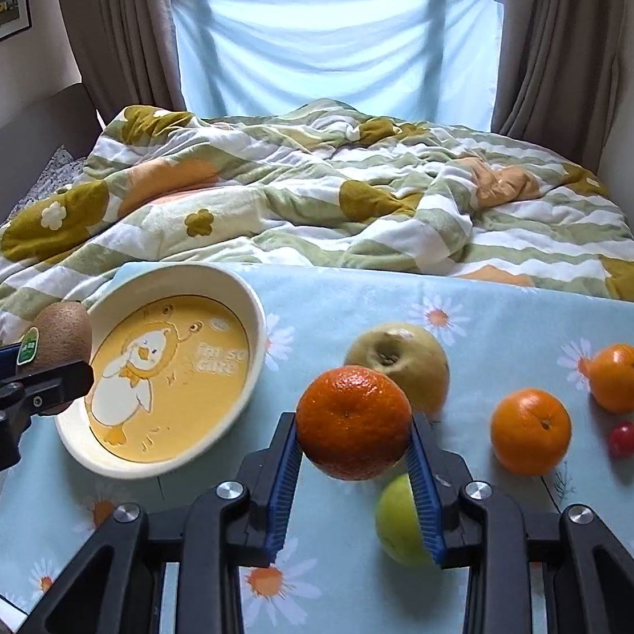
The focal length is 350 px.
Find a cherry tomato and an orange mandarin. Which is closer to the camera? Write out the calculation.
Cherry tomato: pixel (626, 439), depth ≈ 19.6 cm
Orange mandarin: pixel (353, 420), depth ≈ 9.7 cm
Compare the depths: 9.7 < 19.6
Answer: orange mandarin
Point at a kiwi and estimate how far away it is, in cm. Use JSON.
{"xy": [64, 332], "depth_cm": 12.9}
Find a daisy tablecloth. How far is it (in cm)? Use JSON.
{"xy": [492, 311], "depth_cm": 29.9}
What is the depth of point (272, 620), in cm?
15.7
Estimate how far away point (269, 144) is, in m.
0.793
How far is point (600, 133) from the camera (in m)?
0.879
